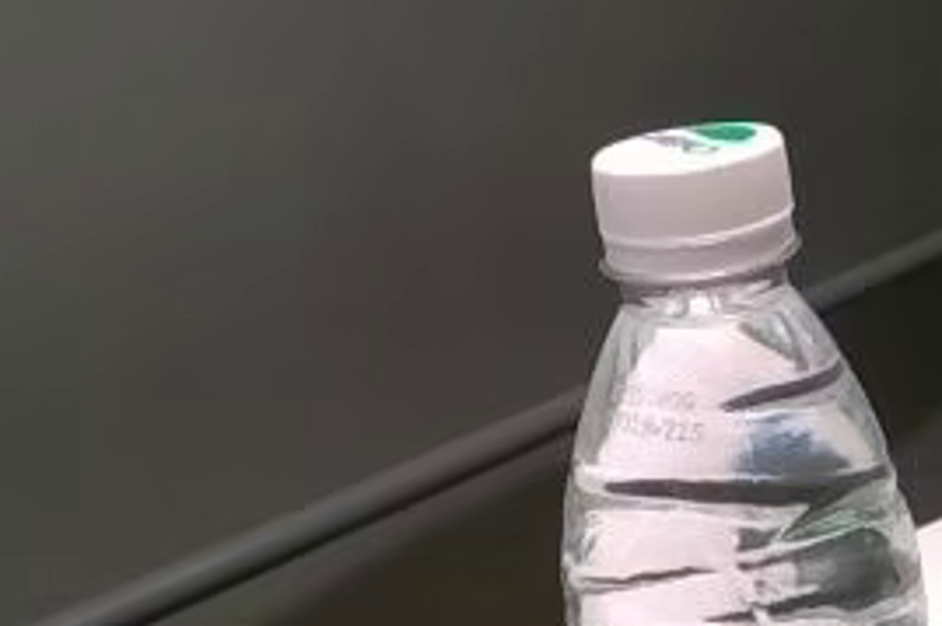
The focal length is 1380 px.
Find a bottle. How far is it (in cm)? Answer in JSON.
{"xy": [744, 543], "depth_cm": 22.4}
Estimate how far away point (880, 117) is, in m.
1.228
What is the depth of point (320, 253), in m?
0.902
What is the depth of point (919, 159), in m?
1.274
